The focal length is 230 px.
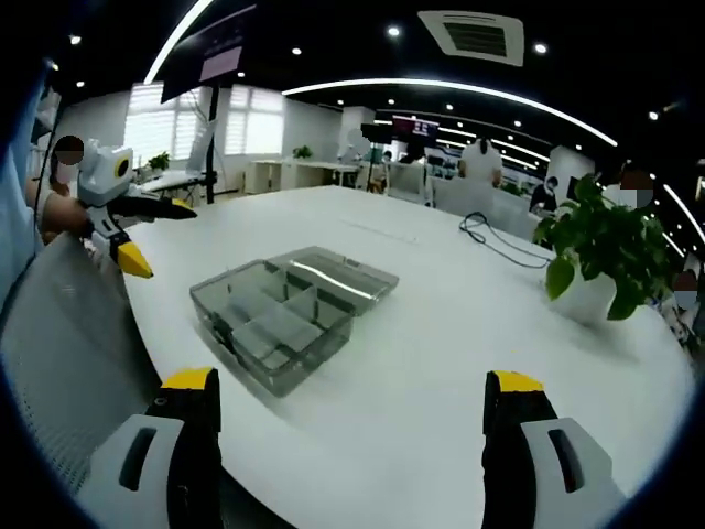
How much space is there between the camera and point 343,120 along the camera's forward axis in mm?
5306

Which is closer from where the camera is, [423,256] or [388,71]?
[423,256]

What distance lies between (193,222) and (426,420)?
0.72m

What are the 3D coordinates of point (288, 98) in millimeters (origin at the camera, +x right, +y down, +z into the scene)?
(-1568, -4110, 4355)

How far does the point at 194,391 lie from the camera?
6.7cm

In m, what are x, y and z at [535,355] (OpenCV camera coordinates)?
(0.260, 0.123, 0.240)

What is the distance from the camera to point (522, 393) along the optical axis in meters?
0.07

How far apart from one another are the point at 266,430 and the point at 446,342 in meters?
0.23

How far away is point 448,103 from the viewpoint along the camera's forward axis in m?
3.81

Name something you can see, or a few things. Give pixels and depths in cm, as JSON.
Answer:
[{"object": "box", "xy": [274, 313], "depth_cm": 21.1}]

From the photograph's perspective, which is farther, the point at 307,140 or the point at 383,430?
the point at 307,140

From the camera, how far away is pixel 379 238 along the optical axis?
578 mm

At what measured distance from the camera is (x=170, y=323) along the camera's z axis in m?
0.22

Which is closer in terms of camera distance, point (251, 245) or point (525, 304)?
point (525, 304)

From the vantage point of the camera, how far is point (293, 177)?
3.66 meters

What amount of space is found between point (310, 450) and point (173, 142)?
503.4cm

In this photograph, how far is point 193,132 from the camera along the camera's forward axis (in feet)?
10.31

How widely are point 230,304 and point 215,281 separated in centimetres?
4.4
